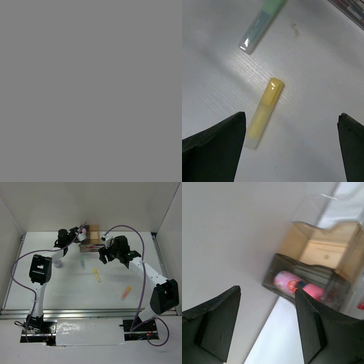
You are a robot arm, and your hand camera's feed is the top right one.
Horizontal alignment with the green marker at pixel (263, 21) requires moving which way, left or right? Left
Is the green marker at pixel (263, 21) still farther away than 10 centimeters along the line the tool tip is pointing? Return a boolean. True
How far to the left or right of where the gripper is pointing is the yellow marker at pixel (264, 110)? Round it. 5 centimeters left
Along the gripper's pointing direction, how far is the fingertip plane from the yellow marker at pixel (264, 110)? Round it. Roughly 10 centimeters
